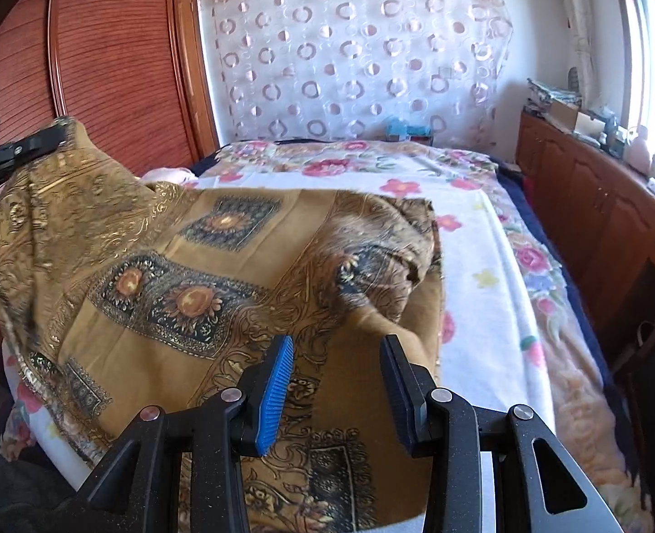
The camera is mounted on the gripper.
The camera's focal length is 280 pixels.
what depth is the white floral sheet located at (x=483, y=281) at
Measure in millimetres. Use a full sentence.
The white floral sheet located at (x=483, y=281) is at a depth of 210mm.
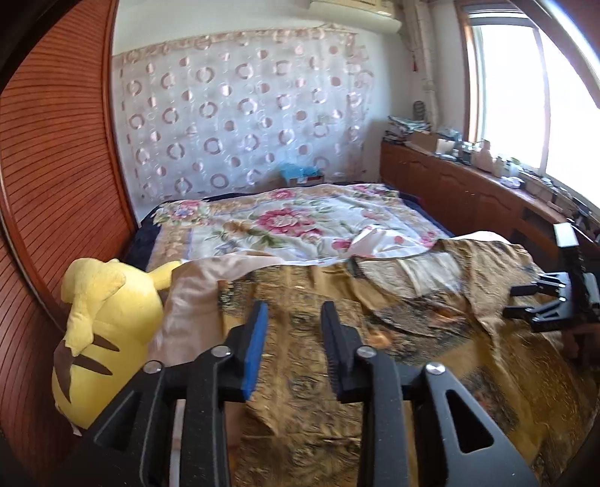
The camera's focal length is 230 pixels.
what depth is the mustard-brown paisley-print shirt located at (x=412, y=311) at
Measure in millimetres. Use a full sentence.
The mustard-brown paisley-print shirt located at (x=412, y=311) is at a depth of 250mm.
